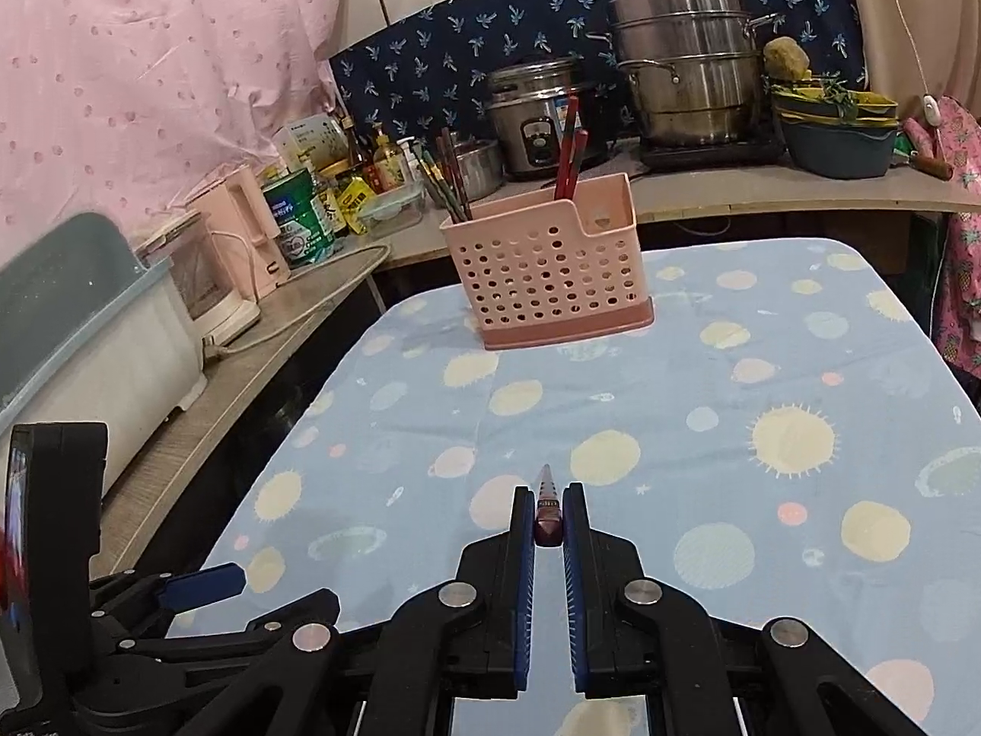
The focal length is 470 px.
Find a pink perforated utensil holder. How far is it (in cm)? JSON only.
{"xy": [547, 271], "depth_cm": 44.7}
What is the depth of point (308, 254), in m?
0.896
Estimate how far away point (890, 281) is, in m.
0.742
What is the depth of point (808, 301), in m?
0.434
